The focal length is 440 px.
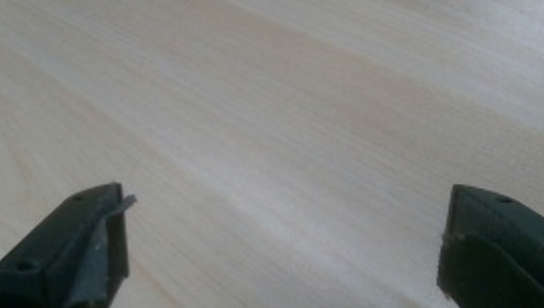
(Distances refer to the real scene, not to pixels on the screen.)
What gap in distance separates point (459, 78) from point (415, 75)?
16mm

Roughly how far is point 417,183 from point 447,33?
2.86 inches

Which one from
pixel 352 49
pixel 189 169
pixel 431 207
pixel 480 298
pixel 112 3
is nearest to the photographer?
pixel 480 298

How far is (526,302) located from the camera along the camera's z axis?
74 mm

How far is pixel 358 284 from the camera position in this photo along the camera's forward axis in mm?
132

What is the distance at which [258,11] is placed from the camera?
0.685 feet

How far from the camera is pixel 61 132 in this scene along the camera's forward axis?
0.182 meters

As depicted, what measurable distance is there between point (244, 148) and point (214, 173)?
15mm

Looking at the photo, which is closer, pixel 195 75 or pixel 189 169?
pixel 189 169

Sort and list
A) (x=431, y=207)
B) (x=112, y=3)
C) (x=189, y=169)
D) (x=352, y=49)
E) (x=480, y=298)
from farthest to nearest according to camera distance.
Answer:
(x=112, y=3), (x=352, y=49), (x=189, y=169), (x=431, y=207), (x=480, y=298)

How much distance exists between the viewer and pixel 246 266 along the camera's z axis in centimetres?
13.9

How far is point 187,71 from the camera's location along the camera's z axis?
7.57 inches

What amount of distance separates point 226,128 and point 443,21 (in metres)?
0.100

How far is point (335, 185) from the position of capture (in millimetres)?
152

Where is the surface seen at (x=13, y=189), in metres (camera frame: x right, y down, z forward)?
(-0.103, 0.014, 0.168)

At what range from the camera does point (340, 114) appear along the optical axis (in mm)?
169

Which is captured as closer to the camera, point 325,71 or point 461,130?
point 461,130

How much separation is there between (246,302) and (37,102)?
0.136 meters

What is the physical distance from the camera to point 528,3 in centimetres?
18.9

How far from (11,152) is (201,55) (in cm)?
9.2

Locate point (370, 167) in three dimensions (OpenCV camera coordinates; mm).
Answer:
(34, 5, 155)

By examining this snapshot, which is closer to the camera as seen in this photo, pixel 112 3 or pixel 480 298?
pixel 480 298

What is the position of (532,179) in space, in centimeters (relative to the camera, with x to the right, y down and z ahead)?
(8.2, 0.8, 14.5)
